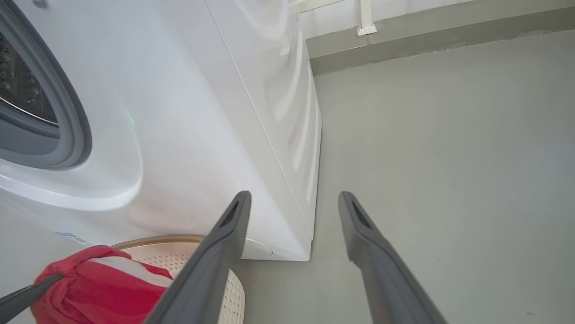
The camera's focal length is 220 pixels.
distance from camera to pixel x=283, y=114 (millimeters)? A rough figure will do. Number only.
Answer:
315
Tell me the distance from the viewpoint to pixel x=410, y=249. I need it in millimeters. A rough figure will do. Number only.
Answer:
375
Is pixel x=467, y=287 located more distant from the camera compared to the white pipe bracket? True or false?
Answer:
false
